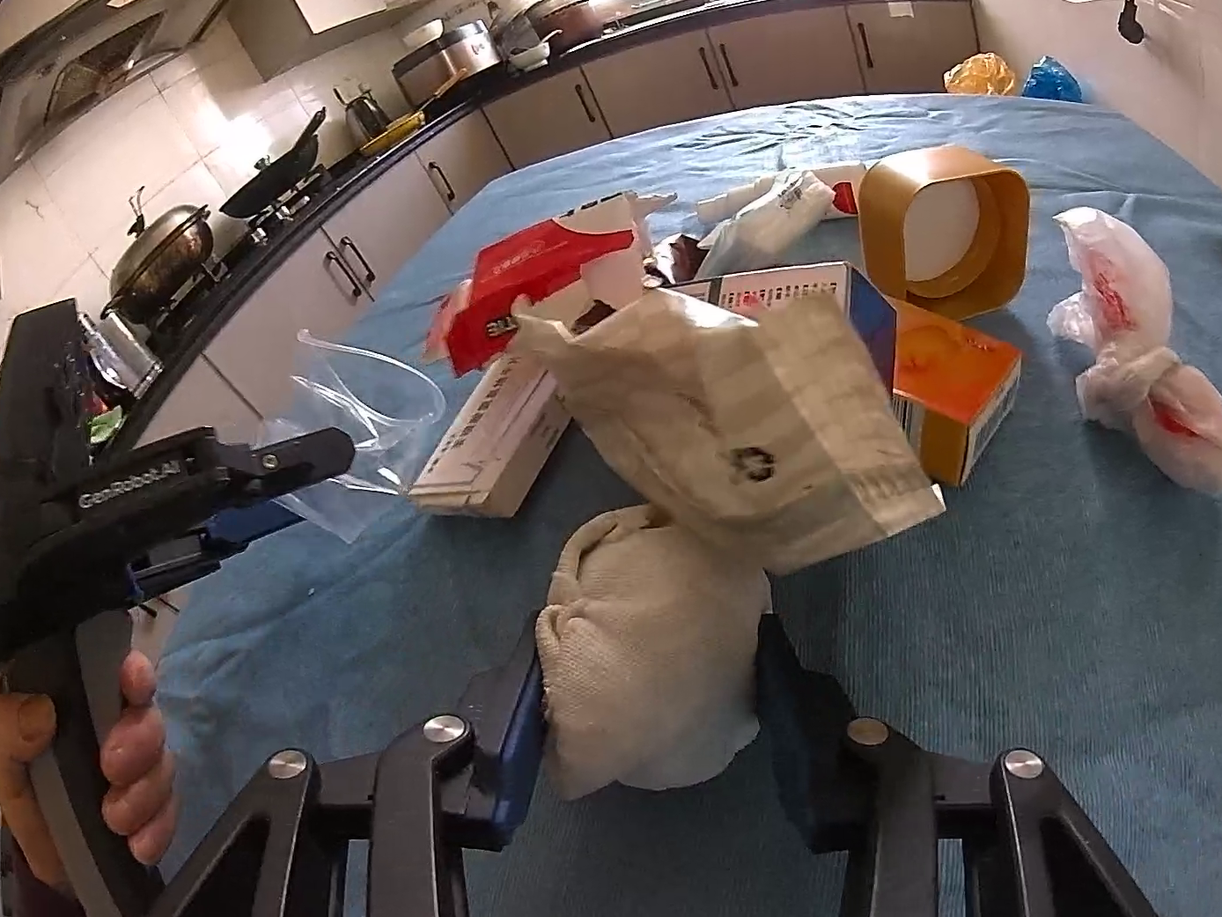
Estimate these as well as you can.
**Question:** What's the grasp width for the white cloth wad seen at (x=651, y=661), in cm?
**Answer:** Approximately 4.3 cm

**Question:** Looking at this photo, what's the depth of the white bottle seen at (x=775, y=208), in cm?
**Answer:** Approximately 15.5 cm

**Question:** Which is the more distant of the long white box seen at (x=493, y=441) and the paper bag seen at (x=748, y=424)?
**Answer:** The long white box

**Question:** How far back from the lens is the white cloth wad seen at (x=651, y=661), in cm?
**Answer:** Approximately 9.6 cm

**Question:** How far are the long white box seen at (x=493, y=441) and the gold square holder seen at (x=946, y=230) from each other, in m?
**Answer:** Approximately 0.194 m

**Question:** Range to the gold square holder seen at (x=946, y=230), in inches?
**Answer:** Approximately 6.7 in

